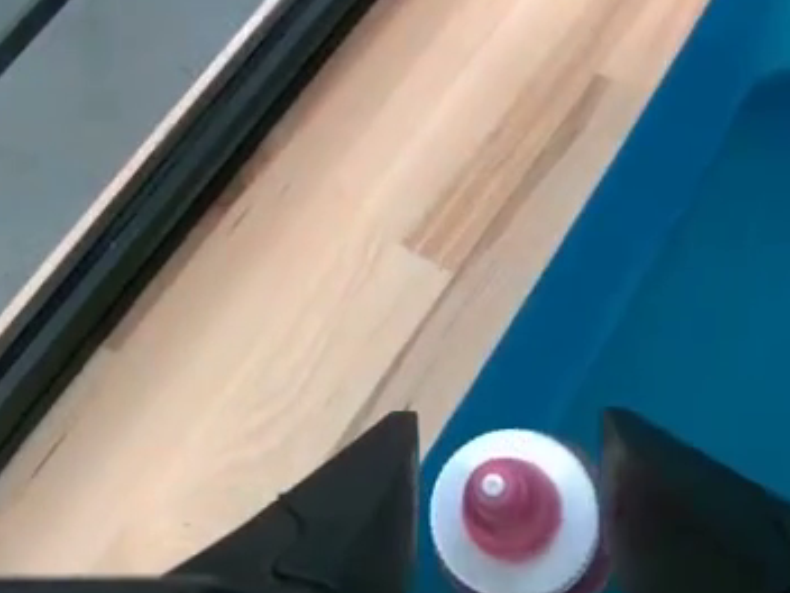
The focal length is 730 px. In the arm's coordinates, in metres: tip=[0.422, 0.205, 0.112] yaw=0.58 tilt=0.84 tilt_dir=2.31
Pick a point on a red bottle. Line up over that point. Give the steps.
Red bottle: at (510, 519)
Going straight down, the gripper lands at: (516, 453)
Gap right in the picture ~ -0.001 m
Gap up in the picture ~ -0.010 m
Picture right, in the arm's axes = (cos(yaw), sin(yaw)) = (cos(0.58), sin(0.58)) = (0.836, 0.548)
Picture up, in the arm's axes = (-sin(yaw), cos(yaw)) = (-0.548, 0.836)
Move = gap right * picture right + gap up * picture up = -0.001 * (0.836, 0.548) + (-0.010) * (-0.548, 0.836) = (0.005, -0.009) m
Goal = tip + move = (0.422, 0.205) + (0.005, -0.009) = (0.427, 0.196) m
Distance to move = sqrt(0.005**2 + (-0.009)**2) = 0.010 m
Lined up already (within 0.02 m)? 0.010 < 0.02, so yes
